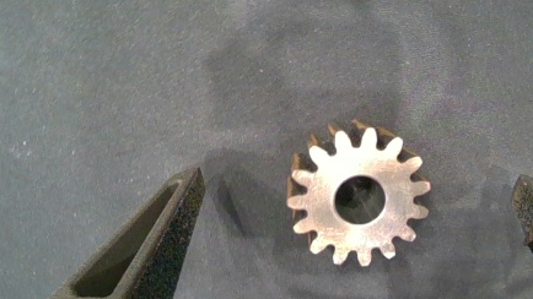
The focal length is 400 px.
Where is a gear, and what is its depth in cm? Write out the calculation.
Location: (370, 197)
Edge pixels: (353, 250), (365, 125)
Span in pixels = sqrt((365 - 353)^2 + (250 - 125)^2) = 126 px
True span: about 3.8 cm
Distance = focal length * true span / span in pixels = 400 * 3.8 / 126 = 12.1 cm
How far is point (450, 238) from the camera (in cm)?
15.0
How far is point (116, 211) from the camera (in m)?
0.135
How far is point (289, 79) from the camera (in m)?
0.127
